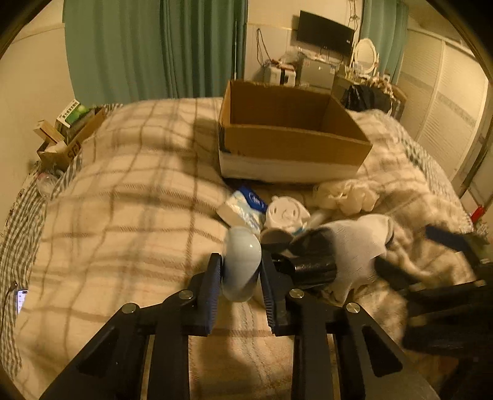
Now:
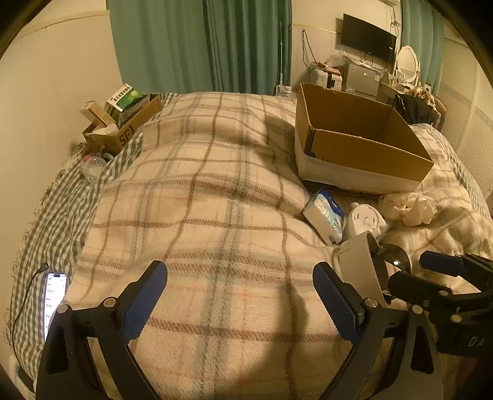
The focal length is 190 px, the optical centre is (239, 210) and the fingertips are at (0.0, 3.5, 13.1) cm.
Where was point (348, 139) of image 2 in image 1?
[266, 131]
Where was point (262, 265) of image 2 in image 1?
[162, 264]
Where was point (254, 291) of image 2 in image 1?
[154, 287]
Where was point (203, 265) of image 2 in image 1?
[113, 266]
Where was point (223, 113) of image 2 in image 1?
[151, 122]
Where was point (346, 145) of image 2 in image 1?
[265, 137]
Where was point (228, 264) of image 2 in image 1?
[133, 264]
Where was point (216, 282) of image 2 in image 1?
[123, 281]
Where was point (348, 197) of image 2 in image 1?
[278, 190]
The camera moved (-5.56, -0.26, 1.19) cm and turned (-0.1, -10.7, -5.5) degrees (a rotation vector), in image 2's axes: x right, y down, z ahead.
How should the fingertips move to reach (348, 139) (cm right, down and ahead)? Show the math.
Same point in image 1: (266, 131)
Lens distortion: too large to triangulate
Depth by eye ≈ 18.4 cm
Right of the camera ≈ 12.7 cm
Down from the camera ≈ -8.3 cm
Offset = (right, down, depth) − fingertips = (12.7, -8.3, 18.4) − (0.0, 3.5, 13.1) = (12.7, -11.8, 5.3) cm
Between the fingers? no
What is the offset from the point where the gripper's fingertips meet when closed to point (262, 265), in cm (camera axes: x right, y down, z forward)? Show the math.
Same point in image 1: (162, 264)
Lens distortion: too large to triangulate
Depth by eye ≈ 13.5 cm
Right of the camera = (x − centre x) × depth / focal length = (262 − 239) × 13.5 / 190 = 1.6 cm
Down from the camera = (y − centre y) × depth / focal length = (265 − 210) × 13.5 / 190 = 3.9 cm
Offset = (right, down, depth) − fingertips = (1.6, 3.9, 13.5) − (0.0, 3.5, 13.1) = (1.6, 0.4, 0.4) cm
Between the fingers? yes
